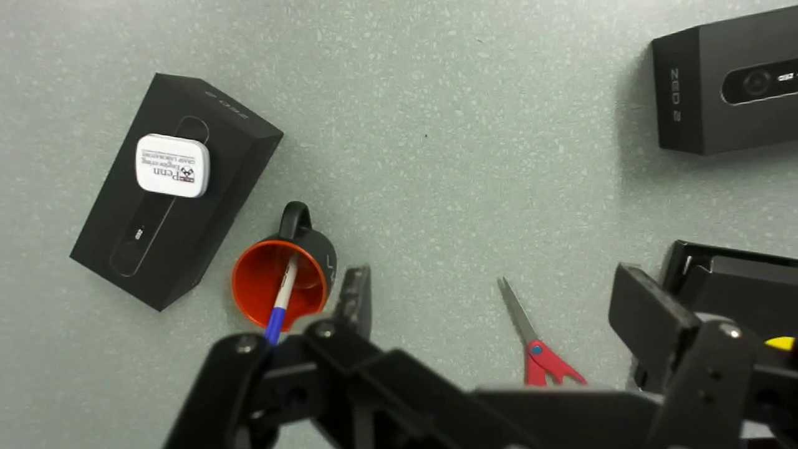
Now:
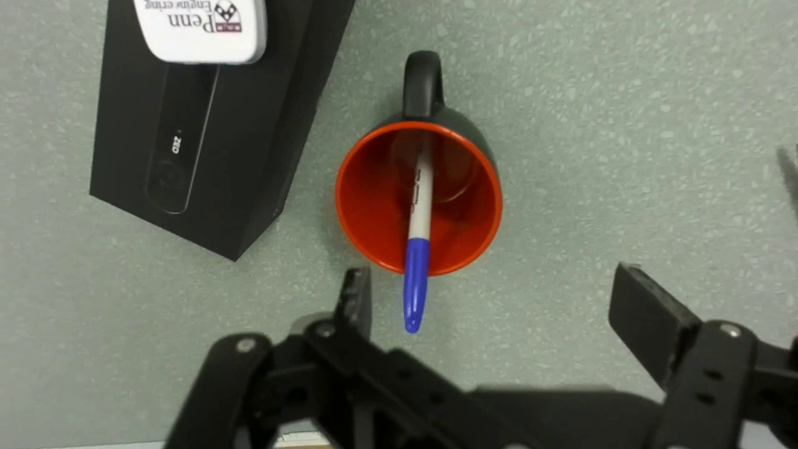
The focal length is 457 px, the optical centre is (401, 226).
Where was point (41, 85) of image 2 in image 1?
[43, 177]
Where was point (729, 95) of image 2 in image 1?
[470, 245]
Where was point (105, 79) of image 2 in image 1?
[103, 191]
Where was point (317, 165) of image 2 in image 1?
[229, 254]
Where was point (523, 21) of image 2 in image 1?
[361, 190]
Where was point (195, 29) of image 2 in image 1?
[167, 177]
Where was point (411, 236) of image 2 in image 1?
[275, 306]
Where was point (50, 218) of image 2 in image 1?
[16, 268]
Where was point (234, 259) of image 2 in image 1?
[159, 311]
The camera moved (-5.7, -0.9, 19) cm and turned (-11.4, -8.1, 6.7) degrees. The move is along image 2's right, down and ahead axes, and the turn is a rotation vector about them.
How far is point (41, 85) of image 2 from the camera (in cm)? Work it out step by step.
In image 1: (43, 177)
Lens distortion: small
Corrected for the turn = (43, 177) rotated by (11.4, 8.1, -6.7) degrees = (120, 128)
Parallax in x = 120 - 41 = 79 px
Pixels from centre = 120 - 401 = -281 px
Depth = (focal length * move right - pixels from centre * move ahead) / parallax = (457 * (-5.7) - (-281) * 19) / 79 = (-2604.9 - (-5339)) / 79 = 2734.1 / 79 = 34.6 cm
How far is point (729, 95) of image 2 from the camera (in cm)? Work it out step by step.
In image 1: (470, 245)
Lens distortion: small
Corrected for the turn = (470, 245) rotated by (11.4, 8.1, -6.7) degrees = (536, 140)
Parallax in x = 536 - 729 = -193 px
Pixels from centre = 536 - 401 = 135 px
Depth = (focal length * move right - pixels from centre * move ahead) / parallax = (457 * (-5.7) - 135 * 19) / (-193) = (-2604.9 - 2565) / (-193) = -5169.9 / (-193) = 26.8 cm
